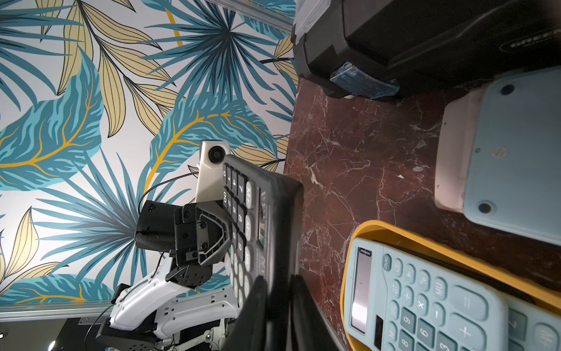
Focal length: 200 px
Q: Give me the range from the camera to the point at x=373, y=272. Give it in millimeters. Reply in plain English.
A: The estimated depth of the point at x=373, y=272 from the camera is 248 mm.
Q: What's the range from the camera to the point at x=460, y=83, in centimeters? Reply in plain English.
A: The distance between the lens and the point at x=460, y=83 is 23.4 cm.
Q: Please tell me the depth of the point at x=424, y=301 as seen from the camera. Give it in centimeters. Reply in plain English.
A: From the viewpoint of this photo, the point at x=424, y=301 is 19.0 cm away.
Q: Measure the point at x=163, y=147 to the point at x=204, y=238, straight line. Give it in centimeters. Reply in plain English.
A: The segment joining the point at x=163, y=147 and the point at x=204, y=238 has a length of 55.0 cm.
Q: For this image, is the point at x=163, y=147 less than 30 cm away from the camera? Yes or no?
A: No
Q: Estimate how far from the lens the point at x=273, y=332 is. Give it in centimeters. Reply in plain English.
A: Seen from the camera, the point at x=273, y=332 lies at a depth of 7.8 cm.
